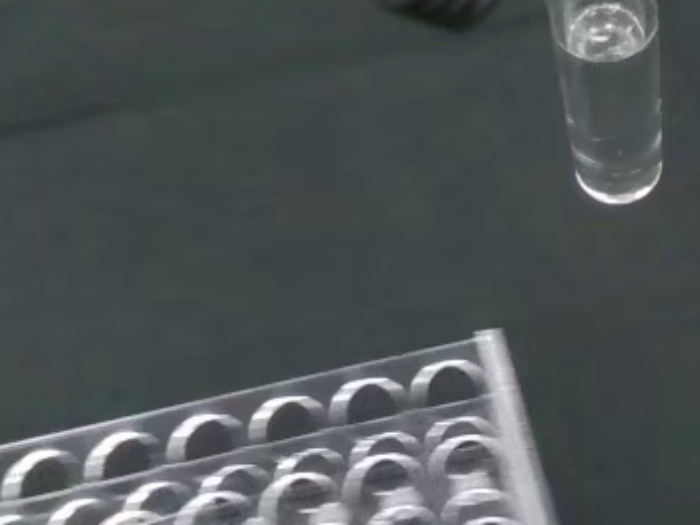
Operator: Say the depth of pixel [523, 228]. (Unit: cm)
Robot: Its depth is about 46.9 cm.
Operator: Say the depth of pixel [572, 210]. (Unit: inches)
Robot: Around 18.5 in.
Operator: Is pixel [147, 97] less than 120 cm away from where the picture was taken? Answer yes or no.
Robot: Yes.
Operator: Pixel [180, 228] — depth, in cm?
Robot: Looks like 49.4 cm.
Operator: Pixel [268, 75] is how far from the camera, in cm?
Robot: The camera is 53.5 cm from pixel [268, 75].
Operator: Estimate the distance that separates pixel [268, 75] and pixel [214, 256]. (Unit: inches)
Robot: 3.8 in
